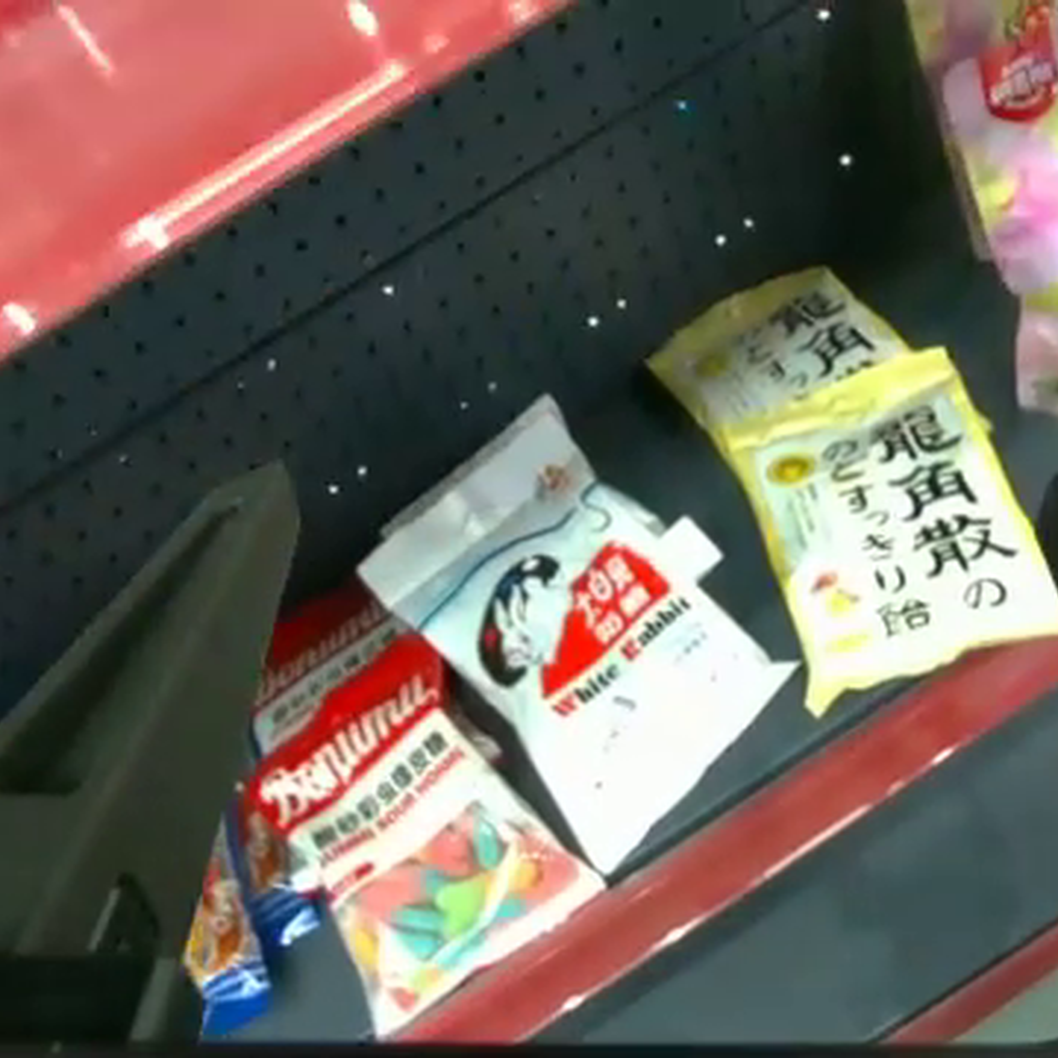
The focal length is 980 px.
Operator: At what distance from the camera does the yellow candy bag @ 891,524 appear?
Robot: 49.9 cm or so.
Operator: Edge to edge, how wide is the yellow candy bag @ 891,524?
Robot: 12.3 cm, roughly.
